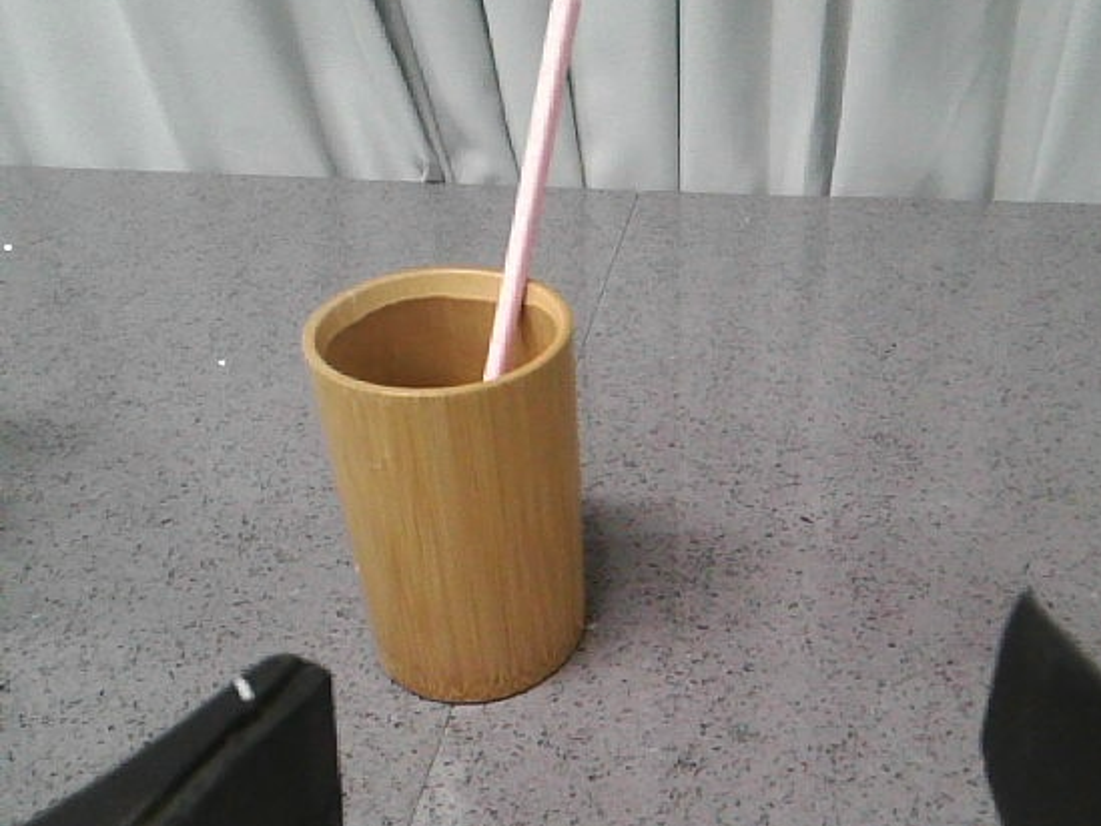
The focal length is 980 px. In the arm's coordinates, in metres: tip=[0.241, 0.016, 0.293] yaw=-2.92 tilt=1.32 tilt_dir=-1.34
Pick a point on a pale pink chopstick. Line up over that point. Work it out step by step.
Pale pink chopstick: at (546, 95)
Spot straight below the gripper: below the image
Gap right in the image ≈ -0.028 m
Gap up in the image ≈ 0.225 m
Image right, in the arm's axes = (cos(yaw), sin(yaw)) = (cos(-2.92), sin(-2.92)) = (-0.976, -0.220)
Image up, in the arm's axes = (-sin(yaw), cos(yaw)) = (0.220, -0.976)
Move = gap right × image right + gap up × image up = -0.028 × (-0.976, -0.220) + 0.225 × (0.220, -0.976) = (0.077, -0.213) m
Goal = tip + move = (0.241, 0.016) + (0.077, -0.213) = (0.318, -0.197) m
Length of the move = √(0.077² + (-0.213)²) = 0.226 m
Lined up before the move (within 0.02 m)? 0.226 ≥ 0.02, so no
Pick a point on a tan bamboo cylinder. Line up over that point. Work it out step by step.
Tan bamboo cylinder: at (456, 470)
Spot straight below the gripper: below the image
Gap right in the image ≈ -0.059 m
Gap up in the image ≈ 0.155 m
Image right, in the arm's axes = (cos(yaw), sin(yaw)) = (cos(-2.92), sin(-2.92)) = (-0.976, -0.220)
Image up, in the arm's axes = (-sin(yaw), cos(yaw)) = (0.220, -0.976)
Move = gap right × image right + gap up × image up = -0.059 × (-0.976, -0.220) + 0.155 × (0.220, -0.976) = (0.092, -0.138) m
Goal = tip + move = (0.241, 0.016) + (0.092, -0.138) = (0.333, -0.122) m
Length of the move = √(0.092² + (-0.138)²) = 0.166 m
Lined up before the move (within 0.02 m)? 0.166 ≥ 0.02, so no
